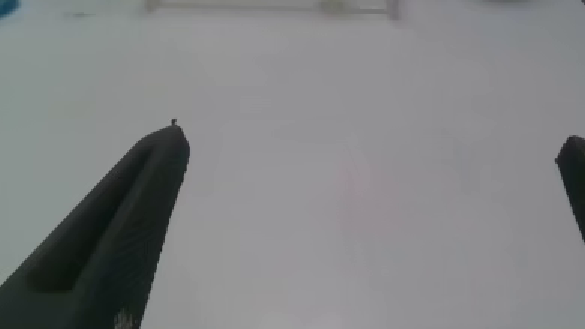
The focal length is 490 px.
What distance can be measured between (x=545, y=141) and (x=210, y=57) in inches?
10.60

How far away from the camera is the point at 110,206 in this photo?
9.5 centimetres

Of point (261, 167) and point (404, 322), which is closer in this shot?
point (404, 322)

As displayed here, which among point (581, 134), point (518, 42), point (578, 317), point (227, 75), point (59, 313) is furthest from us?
point (518, 42)

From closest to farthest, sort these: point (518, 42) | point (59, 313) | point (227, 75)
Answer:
point (59, 313), point (227, 75), point (518, 42)

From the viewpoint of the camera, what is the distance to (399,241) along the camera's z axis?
0.273 metres

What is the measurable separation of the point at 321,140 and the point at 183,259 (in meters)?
0.124

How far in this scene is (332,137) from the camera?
339 mm

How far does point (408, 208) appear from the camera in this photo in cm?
29.0

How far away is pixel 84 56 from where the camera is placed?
16.55 inches

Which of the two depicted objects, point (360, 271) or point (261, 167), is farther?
point (261, 167)

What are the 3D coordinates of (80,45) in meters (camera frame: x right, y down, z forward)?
(-0.180, -0.101, 0.432)

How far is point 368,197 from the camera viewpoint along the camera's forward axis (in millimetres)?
298

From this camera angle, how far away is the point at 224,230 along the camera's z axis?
0.283 meters

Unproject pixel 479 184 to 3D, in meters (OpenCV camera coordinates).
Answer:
(0.120, 0.012, 0.303)

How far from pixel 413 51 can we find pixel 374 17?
66 mm

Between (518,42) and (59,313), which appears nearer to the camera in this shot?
(59,313)

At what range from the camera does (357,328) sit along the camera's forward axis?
23.6cm

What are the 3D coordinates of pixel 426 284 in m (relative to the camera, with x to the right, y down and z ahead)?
(0.071, 0.063, 0.252)

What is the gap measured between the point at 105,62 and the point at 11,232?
6.84 inches

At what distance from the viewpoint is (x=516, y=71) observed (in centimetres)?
39.2

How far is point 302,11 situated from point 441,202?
0.255 metres

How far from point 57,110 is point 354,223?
234 mm
